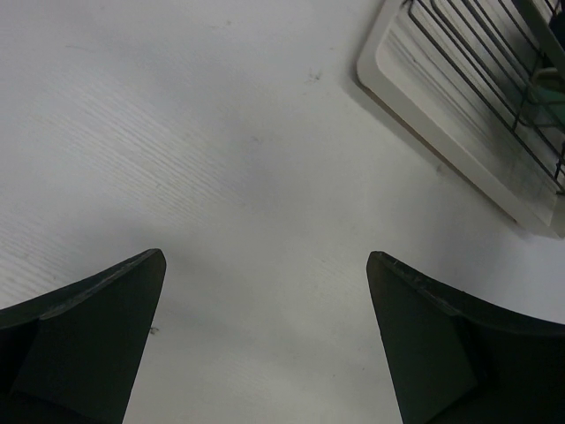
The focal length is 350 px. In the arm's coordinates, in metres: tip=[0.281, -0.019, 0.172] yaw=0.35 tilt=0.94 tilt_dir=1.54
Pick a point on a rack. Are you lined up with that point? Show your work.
Rack: pixel (505, 48)
Spot straight below the gripper: (190, 232)
Error right in the picture ≈ 0.367 m
Error up in the picture ≈ 0.213 m
Picture right, in the arm's axes = (cos(yaw), sin(yaw)) = (cos(0.35), sin(0.35)) = (0.939, 0.343)
Picture up, in the arm's axes = (-sin(yaw), cos(yaw)) = (-0.343, 0.939)
Move = error right × picture right + error up × picture up = 0.367 × (0.939, 0.343) + 0.213 × (-0.343, 0.939) = (0.272, 0.326) m
New position = tip + move = (0.281, -0.019) + (0.272, 0.326) = (0.553, 0.307) m
Length of the move = √(0.272² + 0.326²) = 0.425 m
Lined up (within 0.02 m)? 0.425 ≥ 0.02, so no
